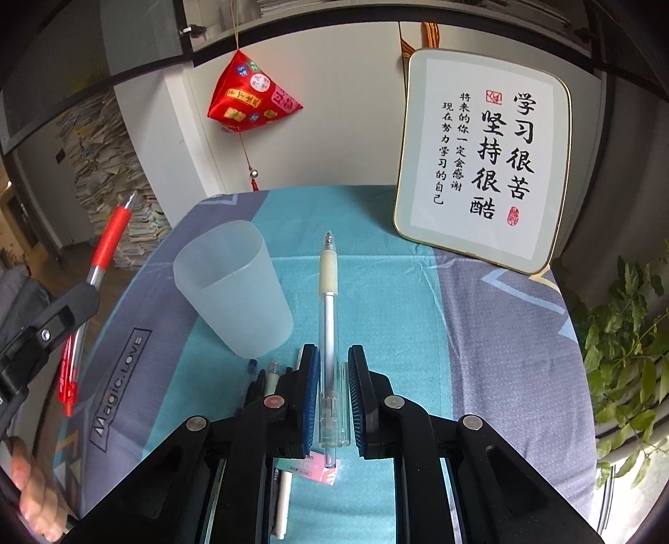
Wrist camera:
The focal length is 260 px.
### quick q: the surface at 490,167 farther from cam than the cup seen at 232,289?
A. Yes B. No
A. Yes

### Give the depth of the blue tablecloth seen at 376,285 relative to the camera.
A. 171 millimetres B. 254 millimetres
B. 254 millimetres

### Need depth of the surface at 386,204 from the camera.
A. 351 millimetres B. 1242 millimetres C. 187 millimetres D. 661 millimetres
A. 351 millimetres

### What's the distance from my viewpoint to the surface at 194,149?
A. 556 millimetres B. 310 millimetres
A. 556 millimetres

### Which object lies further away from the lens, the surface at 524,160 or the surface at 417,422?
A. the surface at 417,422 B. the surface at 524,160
B. the surface at 524,160

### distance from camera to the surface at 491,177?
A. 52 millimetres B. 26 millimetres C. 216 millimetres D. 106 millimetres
C. 216 millimetres

